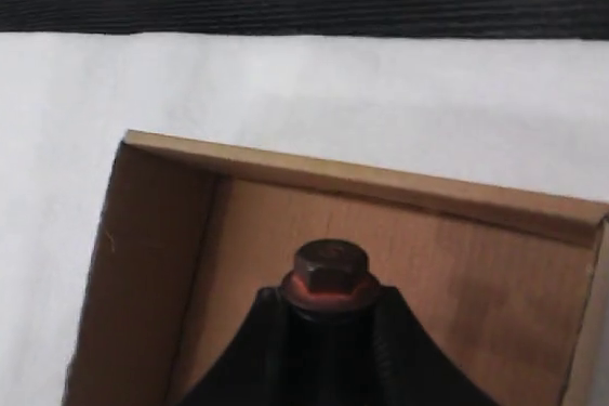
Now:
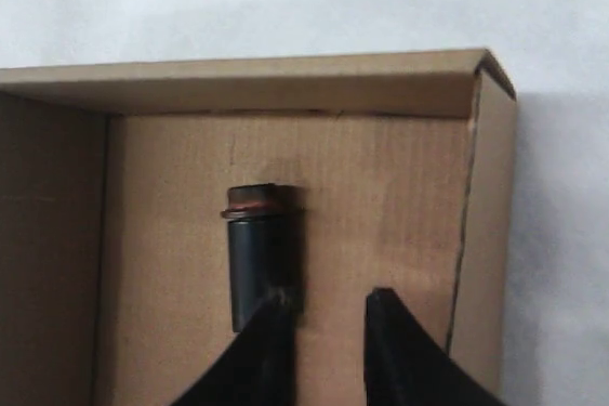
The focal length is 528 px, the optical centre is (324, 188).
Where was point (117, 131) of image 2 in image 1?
[224, 191]
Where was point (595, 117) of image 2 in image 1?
out of view
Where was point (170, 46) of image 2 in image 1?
[286, 124]
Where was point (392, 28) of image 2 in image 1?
[499, 144]
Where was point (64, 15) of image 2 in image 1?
[194, 82]
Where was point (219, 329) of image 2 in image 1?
hidden
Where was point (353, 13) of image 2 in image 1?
[463, 124]
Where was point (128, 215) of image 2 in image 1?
[219, 270]
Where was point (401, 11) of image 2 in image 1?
[511, 131]
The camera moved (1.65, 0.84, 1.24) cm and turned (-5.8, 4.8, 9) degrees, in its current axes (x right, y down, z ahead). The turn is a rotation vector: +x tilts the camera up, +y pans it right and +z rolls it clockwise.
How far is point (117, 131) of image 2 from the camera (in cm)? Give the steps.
In image 1: (224, 191)
Lens distortion: small
Without the rotation = (224, 191) rotated by (5.8, -4.8, -9) degrees = (175, 157)
Shift in x = 175 - 117 = 58 px
Pixels from centre = 175 - 324 = -149 px
Depth = (focal length × move right - pixels from centre × move ahead) / shift = (528 × 1.65 - (-149) × 1.24) / 58 = (871.2 - (-184.76)) / 58 = 1055.96 / 58 = 18.2 cm
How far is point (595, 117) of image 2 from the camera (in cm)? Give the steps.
In image 1: out of view, so can't triangulate
Depth ≈ 12.9 cm
